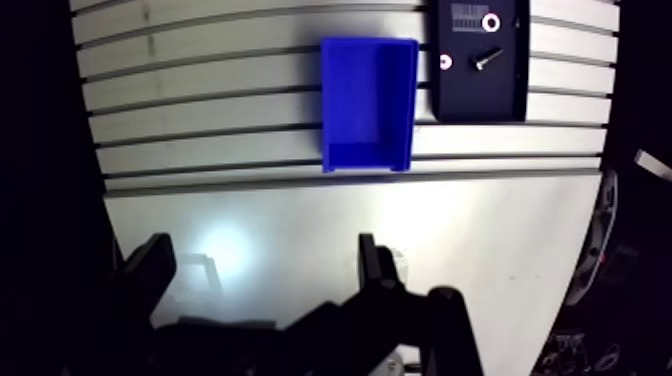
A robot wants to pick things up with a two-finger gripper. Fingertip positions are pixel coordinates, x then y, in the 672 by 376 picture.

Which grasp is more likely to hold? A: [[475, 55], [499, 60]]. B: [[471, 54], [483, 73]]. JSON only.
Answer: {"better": "B", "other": "finger_hits_object"}

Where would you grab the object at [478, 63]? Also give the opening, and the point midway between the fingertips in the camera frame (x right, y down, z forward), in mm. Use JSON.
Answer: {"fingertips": [[481, 46], [493, 69]], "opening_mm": 35, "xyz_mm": [200, -181, 442]}

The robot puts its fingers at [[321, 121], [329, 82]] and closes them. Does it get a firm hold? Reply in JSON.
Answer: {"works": false, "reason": "too_narrow"}

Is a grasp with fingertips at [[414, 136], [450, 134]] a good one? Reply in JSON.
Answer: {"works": false, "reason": "misses"}

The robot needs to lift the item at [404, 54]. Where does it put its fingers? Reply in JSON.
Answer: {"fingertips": [[385, 90], [423, 92]]}

